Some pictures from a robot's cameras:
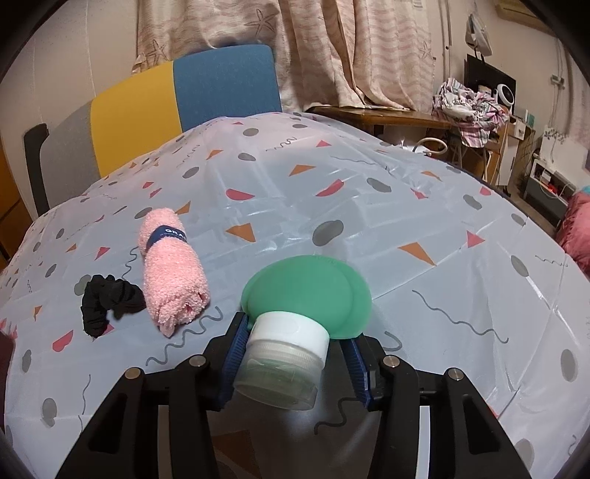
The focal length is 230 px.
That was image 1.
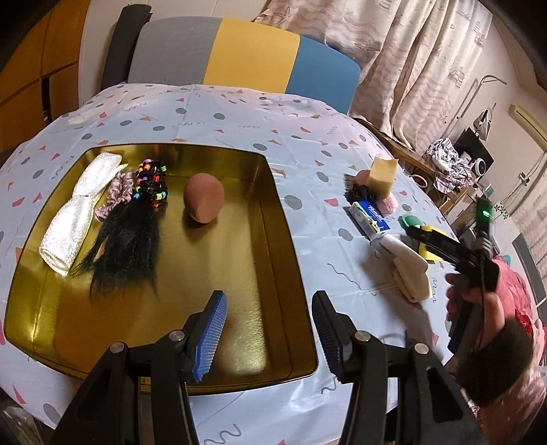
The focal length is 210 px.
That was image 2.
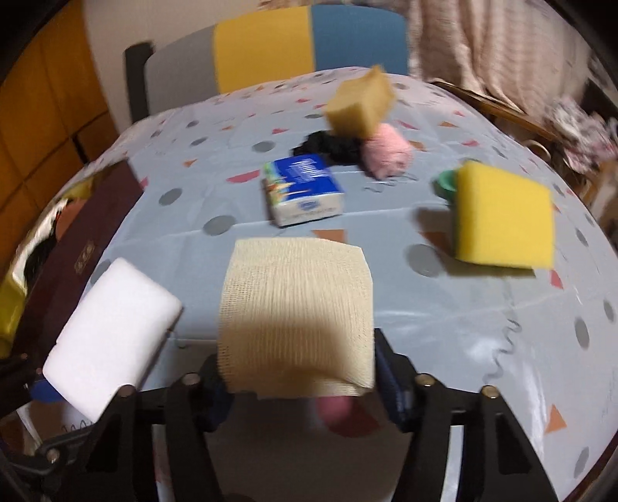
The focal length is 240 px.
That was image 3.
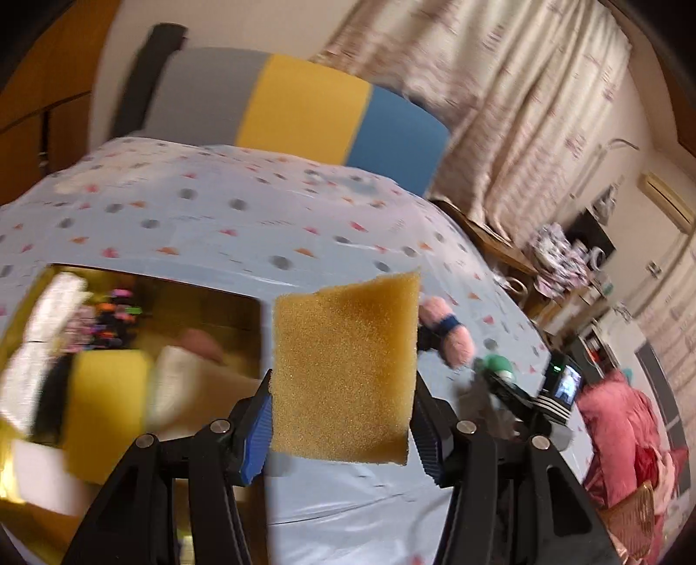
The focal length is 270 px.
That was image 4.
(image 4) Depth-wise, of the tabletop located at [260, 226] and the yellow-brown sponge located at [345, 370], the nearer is the yellow-brown sponge.
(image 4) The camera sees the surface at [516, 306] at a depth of 693mm.
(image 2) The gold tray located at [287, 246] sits 198mm from the camera.
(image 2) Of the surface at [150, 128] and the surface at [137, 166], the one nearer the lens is the surface at [137, 166].
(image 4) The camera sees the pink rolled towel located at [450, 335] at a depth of 386mm.
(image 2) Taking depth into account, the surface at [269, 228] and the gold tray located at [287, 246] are 58mm apart.
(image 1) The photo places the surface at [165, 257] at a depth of 134mm.
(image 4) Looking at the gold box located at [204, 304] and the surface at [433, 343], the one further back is the surface at [433, 343].
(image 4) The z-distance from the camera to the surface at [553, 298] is 1414mm.
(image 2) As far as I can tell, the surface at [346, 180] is 449mm from the camera.
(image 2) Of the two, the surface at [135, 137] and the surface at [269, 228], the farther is the surface at [135, 137].
